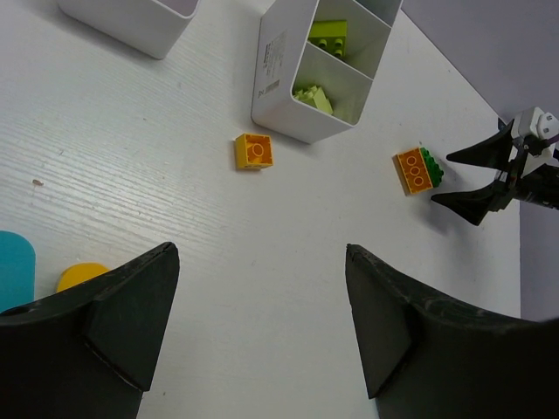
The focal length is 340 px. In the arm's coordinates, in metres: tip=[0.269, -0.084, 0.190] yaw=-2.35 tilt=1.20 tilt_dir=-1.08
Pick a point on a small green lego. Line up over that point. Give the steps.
Small green lego: pixel (328, 35)
Where the gripper would land: (140, 267)
Error right in the image ≈ 0.137 m
Error up in the image ≈ 0.232 m
Image right, in the arm's axes = (cos(yaw), sin(yaw)) = (cos(-2.35), sin(-2.35)) = (-0.703, -0.711)
Image up, in the arm's axes = (-sin(yaw), cos(yaw)) = (0.711, -0.703)
Move = error right × image right + error up × image up = 0.137 × (-0.703, -0.711) + 0.232 × (0.711, -0.703) = (0.069, -0.261) m
New position = tip + move = (0.269, -0.084) + (0.069, -0.261) = (0.338, -0.345) m
Distance to move = √(0.069² + (-0.261)²) = 0.270 m
Lined up before the move (within 0.02 m)? 0.270 ≥ 0.02, so no
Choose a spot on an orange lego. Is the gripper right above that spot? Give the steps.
Orange lego: pixel (410, 161)
Where the gripper would land: (140, 267)
Error right in the image ≈ 0.366 m
Error up in the image ≈ 0.167 m
Image right, in the arm's axes = (cos(yaw), sin(yaw)) = (cos(-2.35), sin(-2.35)) = (-0.703, -0.711)
Image up, in the arm's axes = (-sin(yaw), cos(yaw)) = (0.711, -0.703)
Move = error right × image right + error up × image up = 0.366 × (-0.703, -0.711) + 0.167 × (0.711, -0.703) = (-0.139, -0.378) m
New position = tip + move = (0.269, -0.084) + (-0.139, -0.378) = (0.130, -0.462) m
Distance to move = √((-0.139)² + (-0.378)²) = 0.403 m
Lined up (within 0.02 m)? 0.403 ≥ 0.02, so no
